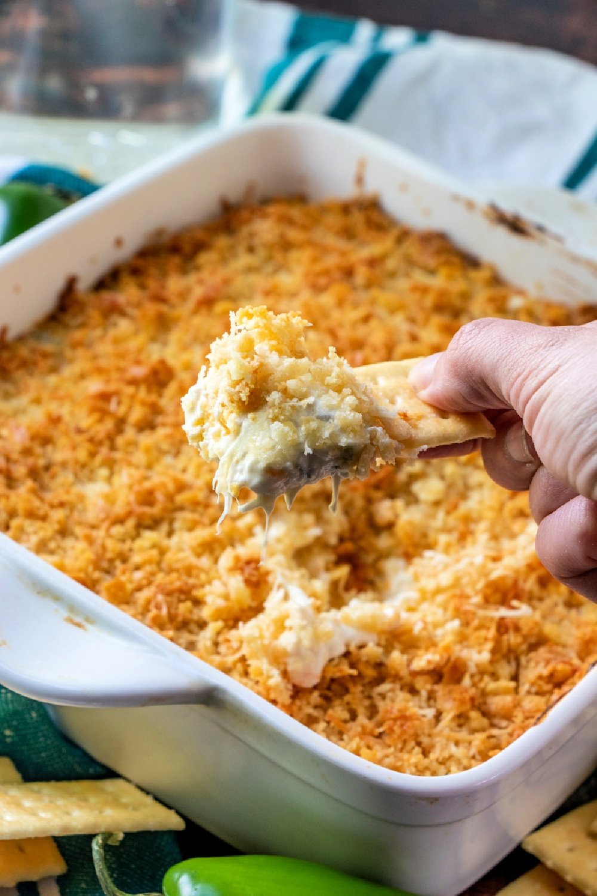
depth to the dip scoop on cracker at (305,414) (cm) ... 37.6
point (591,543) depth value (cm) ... 39.2
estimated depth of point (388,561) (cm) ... 47.6
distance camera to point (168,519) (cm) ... 46.8
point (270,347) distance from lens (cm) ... 38.0
